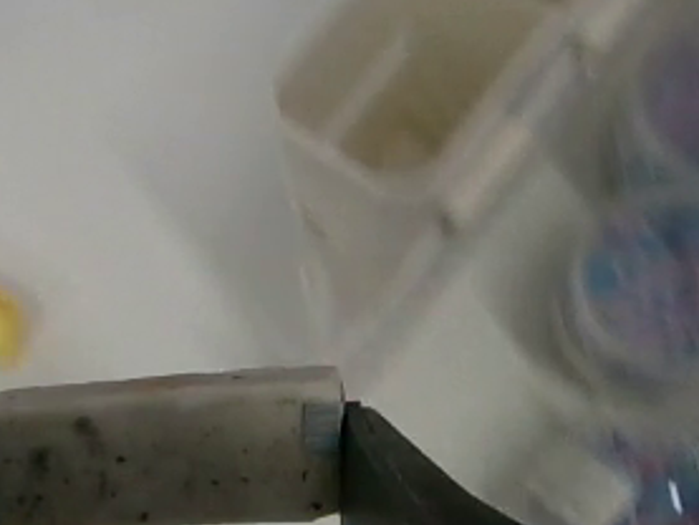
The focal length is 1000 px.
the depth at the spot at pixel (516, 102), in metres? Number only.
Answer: 0.234
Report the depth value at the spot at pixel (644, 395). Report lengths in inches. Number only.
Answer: 12.3
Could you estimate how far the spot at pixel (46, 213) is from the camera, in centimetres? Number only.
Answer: 36.9
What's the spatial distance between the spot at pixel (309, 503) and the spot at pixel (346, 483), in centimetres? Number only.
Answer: 0.7
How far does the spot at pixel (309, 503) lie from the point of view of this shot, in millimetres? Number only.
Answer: 141
